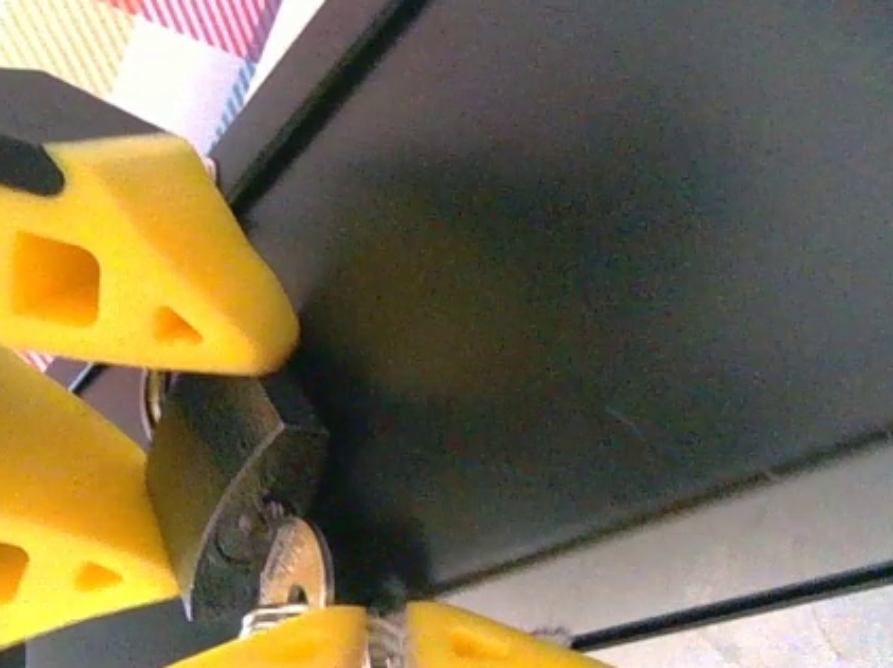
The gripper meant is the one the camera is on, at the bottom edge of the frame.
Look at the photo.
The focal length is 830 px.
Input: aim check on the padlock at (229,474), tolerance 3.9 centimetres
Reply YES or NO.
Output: YES
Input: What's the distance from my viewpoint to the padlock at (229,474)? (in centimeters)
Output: 10.1 centimetres
